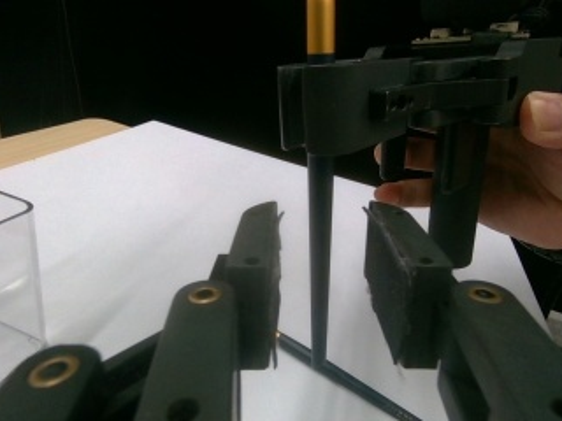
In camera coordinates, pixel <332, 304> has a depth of 27.8 centimeters.
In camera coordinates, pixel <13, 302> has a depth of 17.0 centimeters.
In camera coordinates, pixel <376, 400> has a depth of 21.1 centimeters.
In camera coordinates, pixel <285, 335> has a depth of 23.6 centimeters.
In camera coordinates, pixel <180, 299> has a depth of 6.9 centimeters.
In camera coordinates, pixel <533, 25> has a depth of 15.3 centimeters.
